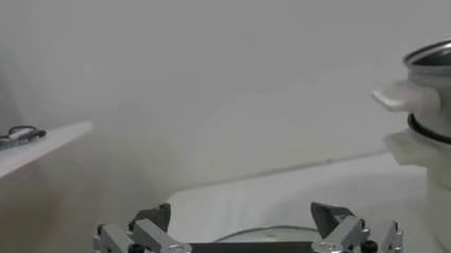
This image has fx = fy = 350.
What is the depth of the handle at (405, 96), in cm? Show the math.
Real size ≈ 6.8 cm
Edges: (373, 96), (438, 96)
Apparent size = 438 − 373 = 65 px
Distance from the camera = focal length × real size ÷ apparent size = 350 × 6.8 ÷ 65 = 36.6 cm
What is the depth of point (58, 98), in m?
0.789
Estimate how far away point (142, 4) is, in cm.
71.2
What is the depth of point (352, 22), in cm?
66.2
